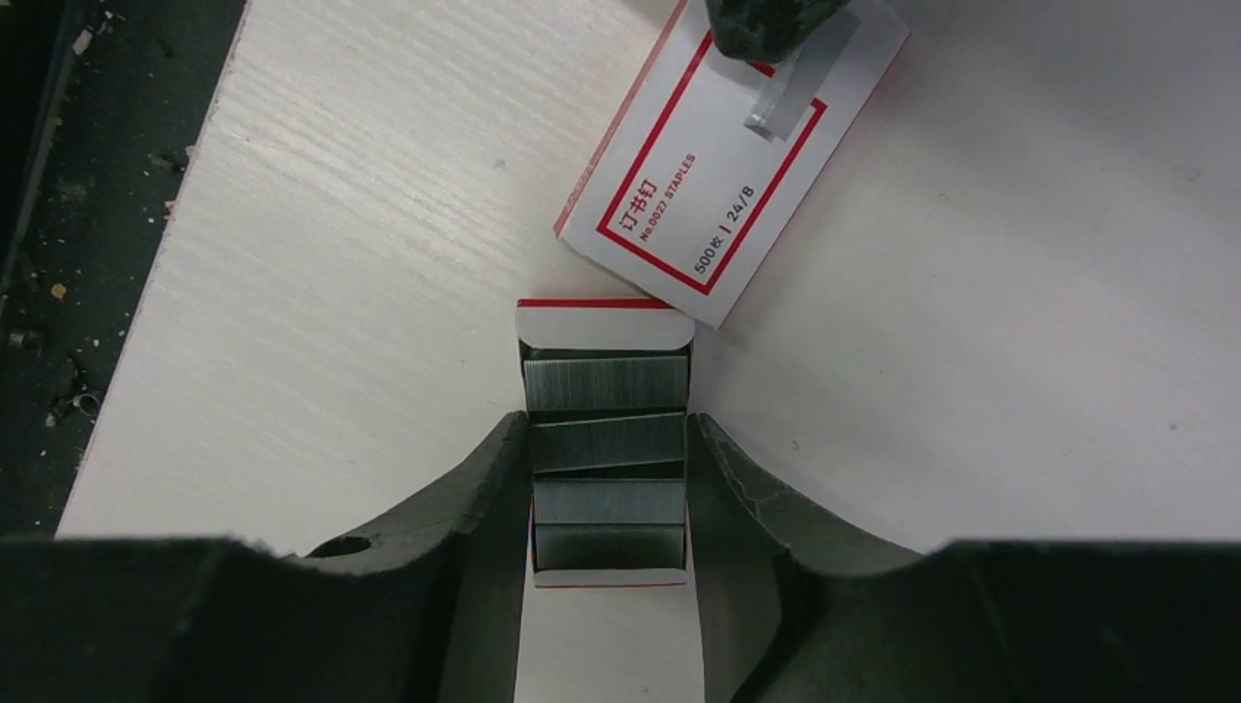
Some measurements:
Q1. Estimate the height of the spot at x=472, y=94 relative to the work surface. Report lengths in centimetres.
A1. roughly 0.0 cm

